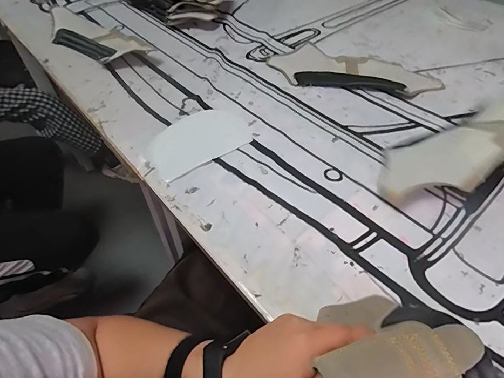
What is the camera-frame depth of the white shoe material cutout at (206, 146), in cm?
56.4
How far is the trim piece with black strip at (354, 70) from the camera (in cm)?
70.6
